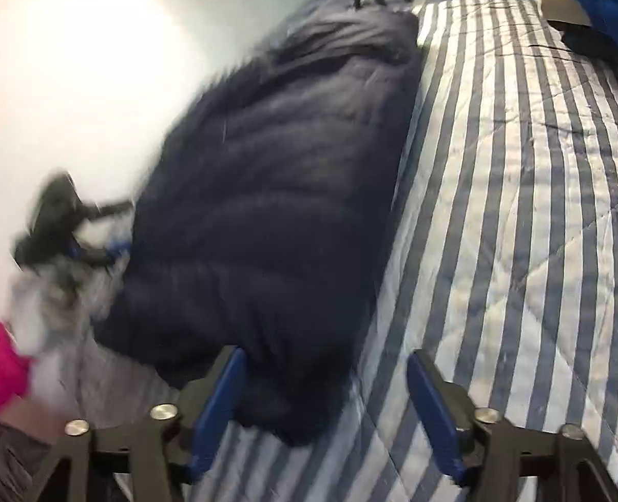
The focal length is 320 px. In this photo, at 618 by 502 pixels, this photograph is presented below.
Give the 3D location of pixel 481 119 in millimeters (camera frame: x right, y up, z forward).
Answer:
(134, 105, 206)

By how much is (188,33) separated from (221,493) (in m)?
0.848

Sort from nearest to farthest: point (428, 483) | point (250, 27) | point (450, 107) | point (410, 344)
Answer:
point (428, 483), point (410, 344), point (450, 107), point (250, 27)

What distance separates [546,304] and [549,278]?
0.014 m

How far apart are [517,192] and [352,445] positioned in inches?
6.83

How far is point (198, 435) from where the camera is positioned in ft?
0.213

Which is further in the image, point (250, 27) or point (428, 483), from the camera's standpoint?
point (250, 27)

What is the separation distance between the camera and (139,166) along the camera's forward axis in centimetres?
53.5

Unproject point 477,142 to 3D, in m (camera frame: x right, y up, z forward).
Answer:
(0.121, 0.080, 0.197)

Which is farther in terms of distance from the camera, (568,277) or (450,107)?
(450,107)

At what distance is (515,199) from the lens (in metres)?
0.161

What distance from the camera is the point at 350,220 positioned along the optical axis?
163 millimetres

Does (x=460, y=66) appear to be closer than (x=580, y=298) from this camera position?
No

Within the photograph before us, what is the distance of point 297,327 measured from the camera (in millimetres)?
144

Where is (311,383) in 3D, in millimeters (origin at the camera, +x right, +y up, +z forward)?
(1, -64, 143)

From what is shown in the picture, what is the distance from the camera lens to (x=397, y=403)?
0.138 m

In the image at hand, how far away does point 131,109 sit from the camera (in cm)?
50.6

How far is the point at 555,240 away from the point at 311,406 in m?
0.159

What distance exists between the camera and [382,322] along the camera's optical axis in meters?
0.163

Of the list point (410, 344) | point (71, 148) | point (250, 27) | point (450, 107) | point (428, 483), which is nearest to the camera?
point (428, 483)

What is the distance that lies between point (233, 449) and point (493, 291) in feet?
0.567

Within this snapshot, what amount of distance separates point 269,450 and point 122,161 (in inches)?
21.88

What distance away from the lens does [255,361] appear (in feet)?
0.499
